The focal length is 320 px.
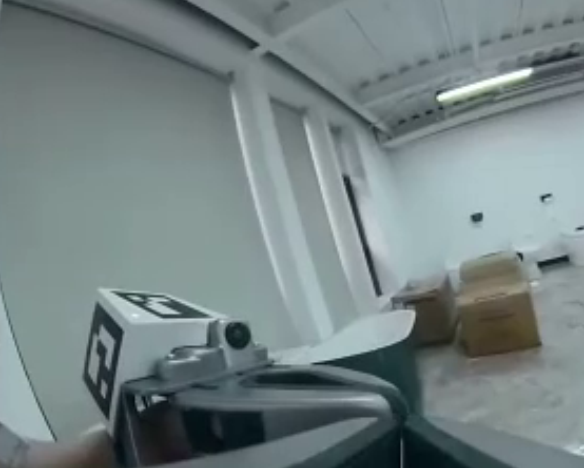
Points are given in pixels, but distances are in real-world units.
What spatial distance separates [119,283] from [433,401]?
1859 mm

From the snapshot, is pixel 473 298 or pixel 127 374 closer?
pixel 127 374

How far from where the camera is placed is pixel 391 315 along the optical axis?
221.5 cm

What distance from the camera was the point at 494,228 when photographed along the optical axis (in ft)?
12.956

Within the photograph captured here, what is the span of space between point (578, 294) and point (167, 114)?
3.756m

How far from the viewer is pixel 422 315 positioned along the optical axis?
263.2cm

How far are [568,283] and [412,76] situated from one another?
3.052 metres

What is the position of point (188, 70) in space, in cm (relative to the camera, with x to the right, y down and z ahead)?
(-71.5, -104.5, 207.0)

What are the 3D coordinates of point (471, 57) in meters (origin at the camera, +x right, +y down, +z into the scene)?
(1.834, -2.041, 2.932)

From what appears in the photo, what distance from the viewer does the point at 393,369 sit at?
4.589 feet

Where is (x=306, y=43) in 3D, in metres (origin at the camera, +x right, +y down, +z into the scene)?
(0.041, -1.673, 2.674)

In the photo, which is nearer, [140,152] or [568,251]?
[140,152]

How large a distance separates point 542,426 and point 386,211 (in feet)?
10.314

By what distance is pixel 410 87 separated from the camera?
335.7cm

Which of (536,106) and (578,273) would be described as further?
(536,106)

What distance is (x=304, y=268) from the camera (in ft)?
7.456

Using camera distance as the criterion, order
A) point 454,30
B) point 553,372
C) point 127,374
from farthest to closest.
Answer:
point 454,30
point 553,372
point 127,374

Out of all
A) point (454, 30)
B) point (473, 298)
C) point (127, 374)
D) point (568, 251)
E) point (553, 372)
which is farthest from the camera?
point (568, 251)

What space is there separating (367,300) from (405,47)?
2608 mm

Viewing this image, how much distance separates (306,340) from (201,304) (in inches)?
33.38

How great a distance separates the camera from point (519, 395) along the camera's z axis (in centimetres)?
136.6

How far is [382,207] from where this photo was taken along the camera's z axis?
383.6cm

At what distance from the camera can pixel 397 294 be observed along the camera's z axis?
2.881 meters
